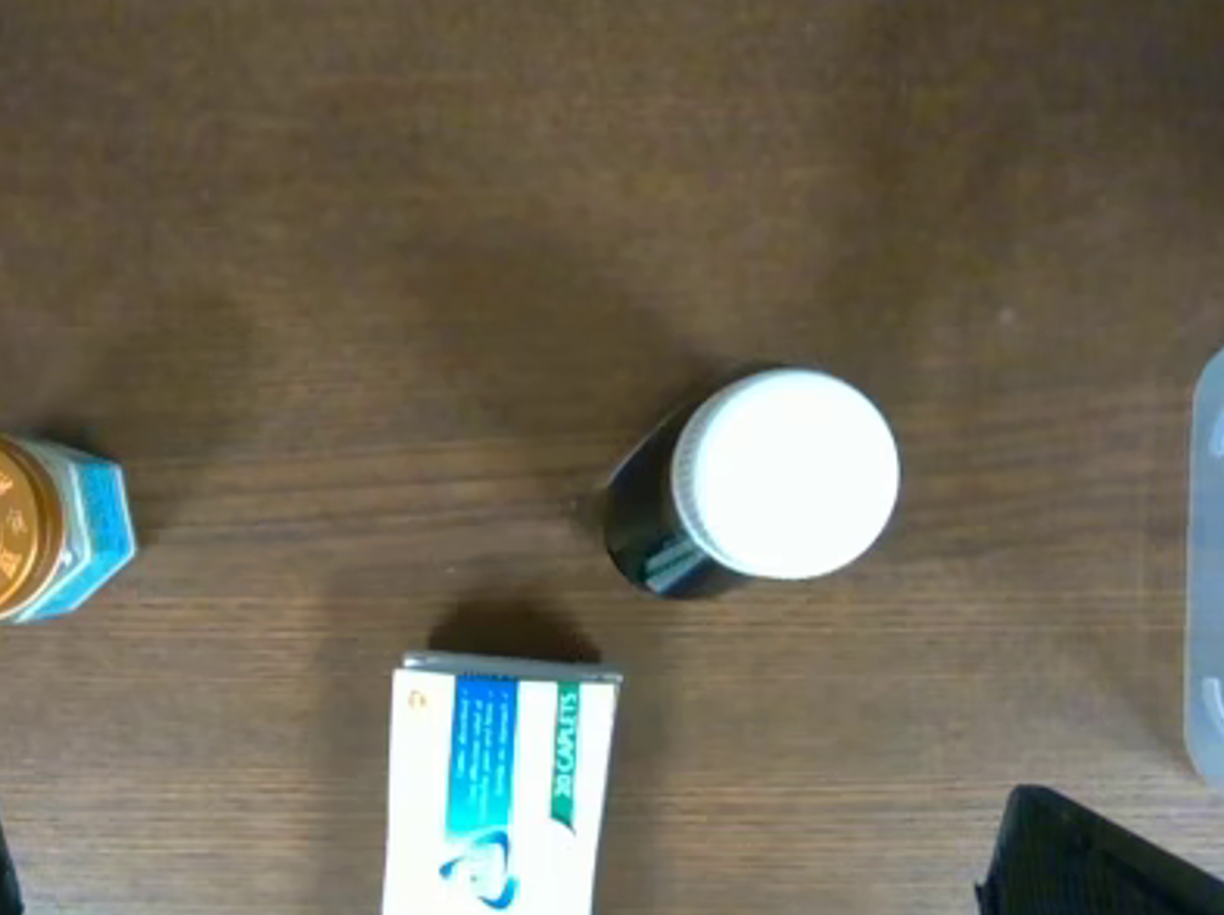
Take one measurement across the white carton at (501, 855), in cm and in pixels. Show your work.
Real size ≈ 4.5 cm
Edge pixels: (386, 849), (591, 861)
Apparent size = √((591 − 386)² + (861 − 849)²) = 205 px
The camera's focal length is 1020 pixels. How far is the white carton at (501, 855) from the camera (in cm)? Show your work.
Depth = focal length × real size ÷ apparent size = 1020 × 4.5 ÷ 205 = 22.4 cm
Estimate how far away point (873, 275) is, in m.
0.252
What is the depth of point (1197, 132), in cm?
24.8
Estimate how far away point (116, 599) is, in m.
0.260
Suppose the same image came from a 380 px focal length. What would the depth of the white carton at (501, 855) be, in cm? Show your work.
Depth = focal length × real size ÷ apparent size = 380 × 4.5 ÷ 205 = 8.3 cm
